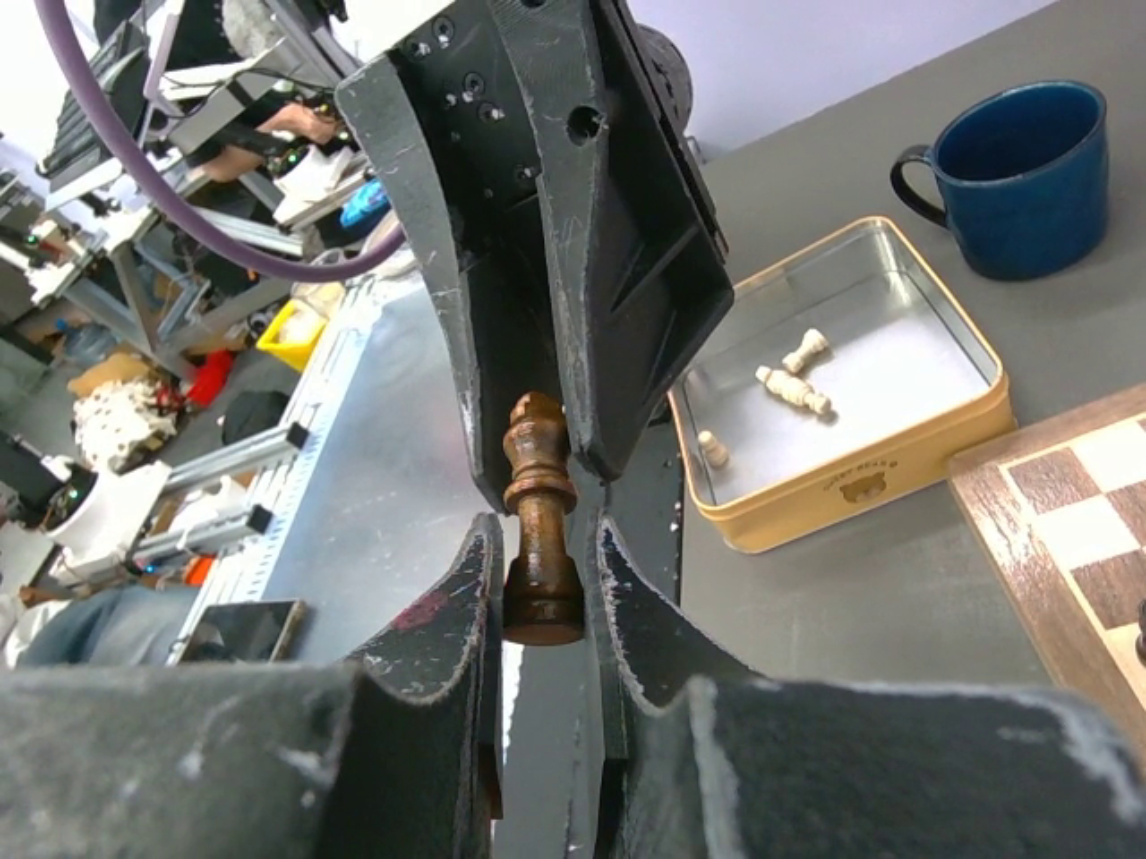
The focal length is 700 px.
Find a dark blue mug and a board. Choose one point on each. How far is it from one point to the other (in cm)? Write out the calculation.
Dark blue mug: pixel (1041, 129), depth ~ 43.5 cm
Board: pixel (1051, 493), depth ~ 34.2 cm
Gap across the image ~ 22.8 cm
Depth gap = 43.5 - 34.2 = 9.3 cm
Straight-line distance = sqrt(gap across the image**2 + depth gap**2) = sqrt(22.8**2 + 9.3**2) = 24.6 cm
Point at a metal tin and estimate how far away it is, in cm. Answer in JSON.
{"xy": [914, 380], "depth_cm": 44.8}
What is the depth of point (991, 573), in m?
0.359
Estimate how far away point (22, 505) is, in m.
0.984
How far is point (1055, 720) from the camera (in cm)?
3.4
